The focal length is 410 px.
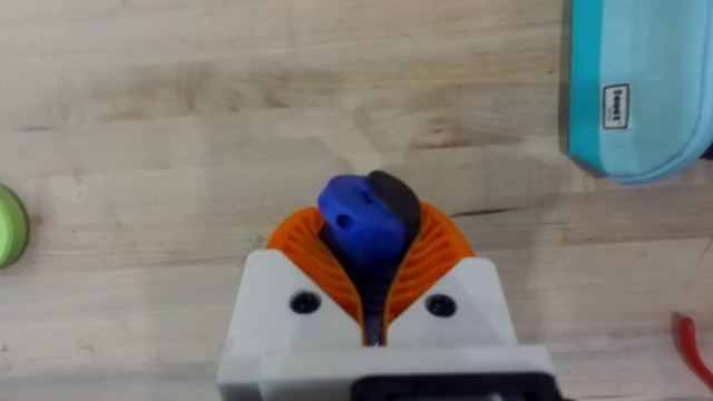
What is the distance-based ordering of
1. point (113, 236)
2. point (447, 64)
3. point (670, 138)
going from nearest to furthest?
point (670, 138) < point (447, 64) < point (113, 236)

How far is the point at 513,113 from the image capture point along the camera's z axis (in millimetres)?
348

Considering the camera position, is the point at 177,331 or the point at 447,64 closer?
the point at 447,64

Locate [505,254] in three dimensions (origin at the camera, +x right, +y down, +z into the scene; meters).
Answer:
(0.127, 0.053, 0.359)

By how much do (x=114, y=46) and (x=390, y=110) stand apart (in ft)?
0.832

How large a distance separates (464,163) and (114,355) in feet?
1.236

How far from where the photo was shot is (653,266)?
0.352 m

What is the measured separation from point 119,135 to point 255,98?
0.131 metres

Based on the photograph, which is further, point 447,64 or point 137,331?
point 137,331

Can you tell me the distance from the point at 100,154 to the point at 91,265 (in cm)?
10.6

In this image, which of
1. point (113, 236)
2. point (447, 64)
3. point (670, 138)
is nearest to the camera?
point (670, 138)

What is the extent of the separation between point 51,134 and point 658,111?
50.3cm

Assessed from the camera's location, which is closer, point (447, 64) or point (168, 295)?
point (447, 64)

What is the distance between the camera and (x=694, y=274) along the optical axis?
350 millimetres

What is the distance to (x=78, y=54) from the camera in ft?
1.202

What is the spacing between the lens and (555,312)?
0.361 meters

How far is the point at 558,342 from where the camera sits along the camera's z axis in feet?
1.194

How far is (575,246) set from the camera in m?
0.355

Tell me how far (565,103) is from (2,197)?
504mm

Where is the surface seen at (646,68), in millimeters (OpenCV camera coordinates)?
(203, -90, 290)

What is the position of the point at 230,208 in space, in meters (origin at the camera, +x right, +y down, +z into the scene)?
(-0.119, 0.013, 0.371)

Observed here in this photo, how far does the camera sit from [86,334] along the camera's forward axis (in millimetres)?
391

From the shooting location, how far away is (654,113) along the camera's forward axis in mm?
290
